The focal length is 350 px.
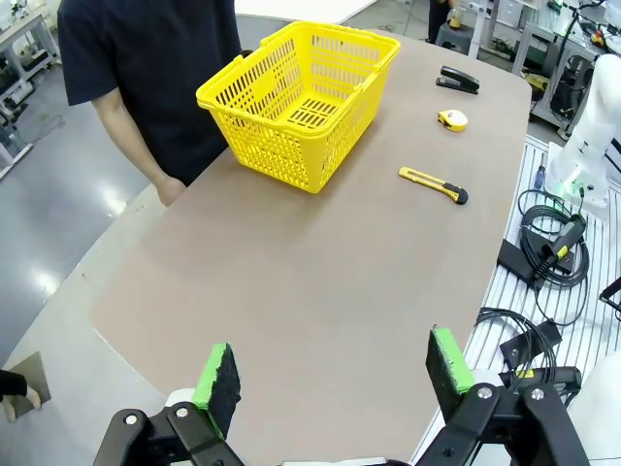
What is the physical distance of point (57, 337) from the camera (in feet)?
4.560

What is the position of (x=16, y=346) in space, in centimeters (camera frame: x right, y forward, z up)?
(-162.5, 139.0, -61.3)

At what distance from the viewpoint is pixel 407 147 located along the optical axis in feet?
2.349

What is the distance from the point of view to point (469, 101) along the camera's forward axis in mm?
805

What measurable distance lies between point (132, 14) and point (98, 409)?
1483mm

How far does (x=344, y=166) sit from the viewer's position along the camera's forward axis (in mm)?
692

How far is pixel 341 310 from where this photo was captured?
0.535m

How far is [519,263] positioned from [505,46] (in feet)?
8.972

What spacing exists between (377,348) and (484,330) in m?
0.284

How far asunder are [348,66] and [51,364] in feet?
5.849

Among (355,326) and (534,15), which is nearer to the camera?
(355,326)

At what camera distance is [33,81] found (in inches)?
125.17

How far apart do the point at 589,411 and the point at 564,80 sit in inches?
100.90

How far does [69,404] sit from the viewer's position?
1.211m

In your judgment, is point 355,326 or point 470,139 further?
point 470,139

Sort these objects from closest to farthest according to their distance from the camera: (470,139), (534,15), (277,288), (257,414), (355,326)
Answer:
(257,414) → (355,326) → (277,288) → (470,139) → (534,15)

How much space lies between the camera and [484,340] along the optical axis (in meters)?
0.622

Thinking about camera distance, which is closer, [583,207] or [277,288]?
[277,288]

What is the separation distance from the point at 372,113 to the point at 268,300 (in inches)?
17.38

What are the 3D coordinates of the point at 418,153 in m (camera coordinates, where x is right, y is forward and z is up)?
(0.232, 0.705, 0.172)

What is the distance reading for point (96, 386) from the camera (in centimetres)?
126.1

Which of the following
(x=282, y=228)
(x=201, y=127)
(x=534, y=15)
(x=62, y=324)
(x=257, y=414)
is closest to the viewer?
(x=257, y=414)

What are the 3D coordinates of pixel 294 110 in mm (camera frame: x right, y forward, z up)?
(-33, 791, 294)
